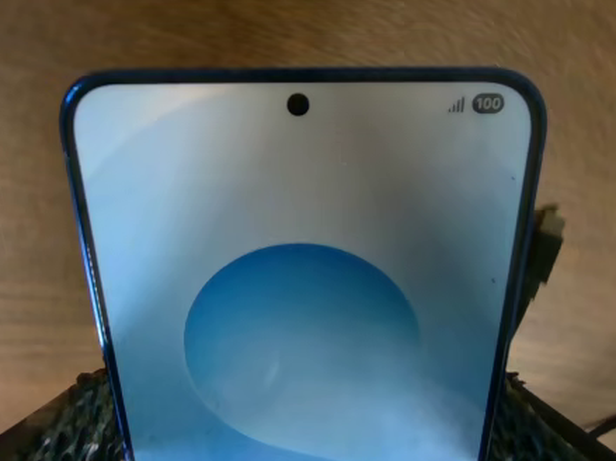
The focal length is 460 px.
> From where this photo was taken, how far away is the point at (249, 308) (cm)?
8.1 cm
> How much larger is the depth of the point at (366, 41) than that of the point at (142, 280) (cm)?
4.3 cm
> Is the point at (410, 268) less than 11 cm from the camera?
Yes
